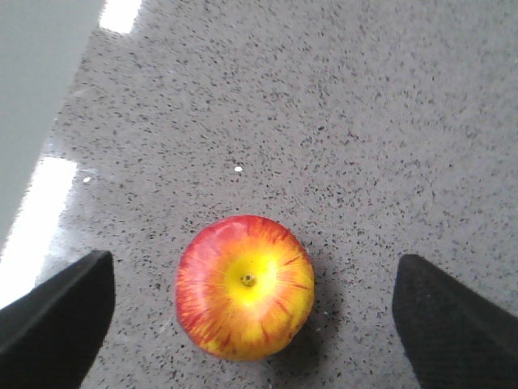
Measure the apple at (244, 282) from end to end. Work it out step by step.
Physical size ≈ 7.0 cm
Edge pixels: (244, 215), (244, 360)
Size in pixels = 360 - 215 = 145 px
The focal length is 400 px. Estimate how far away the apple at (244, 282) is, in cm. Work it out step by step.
Distance from the camera = focal length × physical size / size in pixels = 400 × 7.0 / 145 = 19.3 cm
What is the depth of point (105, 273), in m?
0.109
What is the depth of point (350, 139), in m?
0.296
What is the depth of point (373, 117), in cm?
30.4
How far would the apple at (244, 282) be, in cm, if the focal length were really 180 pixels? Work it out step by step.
Distance from the camera = focal length × physical size / size in pixels = 180 × 7.0 / 145 = 8.7 cm
